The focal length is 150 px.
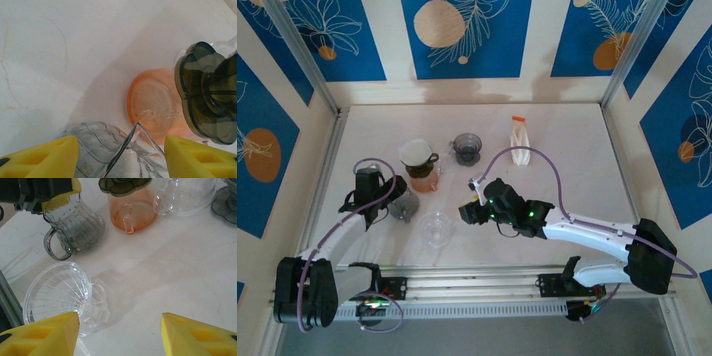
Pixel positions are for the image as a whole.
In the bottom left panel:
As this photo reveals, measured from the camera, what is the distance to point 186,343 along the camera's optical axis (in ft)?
0.199

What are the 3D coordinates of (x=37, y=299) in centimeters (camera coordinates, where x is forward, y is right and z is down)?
(23.2, -12.8, 5.3)

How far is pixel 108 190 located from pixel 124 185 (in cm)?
2.6

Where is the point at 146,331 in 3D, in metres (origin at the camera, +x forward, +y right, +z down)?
(0.221, 0.044, 0.098)

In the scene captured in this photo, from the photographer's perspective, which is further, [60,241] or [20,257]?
[20,257]

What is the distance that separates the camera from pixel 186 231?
0.892 ft

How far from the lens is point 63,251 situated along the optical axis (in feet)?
1.117

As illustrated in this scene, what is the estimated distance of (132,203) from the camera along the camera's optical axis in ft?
1.106

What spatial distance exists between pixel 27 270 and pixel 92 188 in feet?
0.924

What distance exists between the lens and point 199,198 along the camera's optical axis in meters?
0.276

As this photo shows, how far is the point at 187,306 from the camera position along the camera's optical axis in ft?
0.718

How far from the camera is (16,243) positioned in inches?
15.99

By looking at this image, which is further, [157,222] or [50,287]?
[157,222]

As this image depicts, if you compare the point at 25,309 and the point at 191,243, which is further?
the point at 191,243

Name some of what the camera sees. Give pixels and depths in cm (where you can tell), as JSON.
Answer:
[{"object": "white table", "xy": [178, 270], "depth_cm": 24.5}, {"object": "grey ribbed glass pitcher", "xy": [76, 229]}, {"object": "clear ribbed glass dripper", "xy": [57, 289]}]

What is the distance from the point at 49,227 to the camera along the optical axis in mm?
394

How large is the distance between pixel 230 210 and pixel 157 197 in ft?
0.428

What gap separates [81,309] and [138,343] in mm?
109
